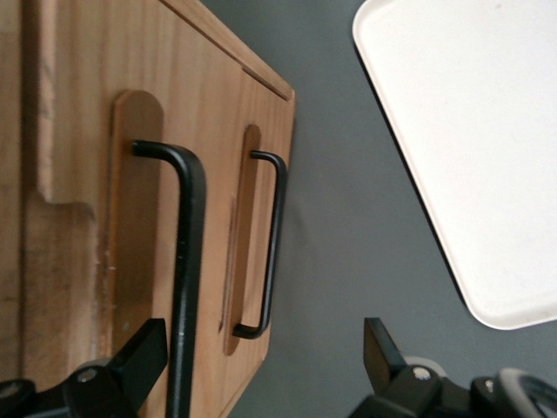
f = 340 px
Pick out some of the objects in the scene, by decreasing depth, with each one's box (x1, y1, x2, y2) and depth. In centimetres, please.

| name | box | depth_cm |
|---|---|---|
| white tray | [353, 0, 557, 329] | 35.4 |
| wooden cabinet | [0, 0, 294, 418] | 13.5 |

